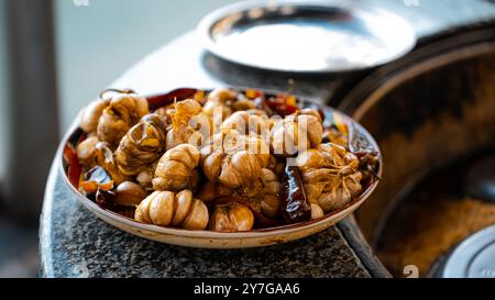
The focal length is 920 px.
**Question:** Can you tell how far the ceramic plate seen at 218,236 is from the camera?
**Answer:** 64.6 cm

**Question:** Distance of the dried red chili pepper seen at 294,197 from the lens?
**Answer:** 66.9 cm

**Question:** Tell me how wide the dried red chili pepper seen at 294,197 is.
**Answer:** 1.8 cm

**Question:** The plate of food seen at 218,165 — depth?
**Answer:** 66.8 cm

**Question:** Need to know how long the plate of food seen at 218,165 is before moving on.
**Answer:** 24.3 cm

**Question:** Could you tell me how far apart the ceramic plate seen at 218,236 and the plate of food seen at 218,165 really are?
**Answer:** 5.5 cm

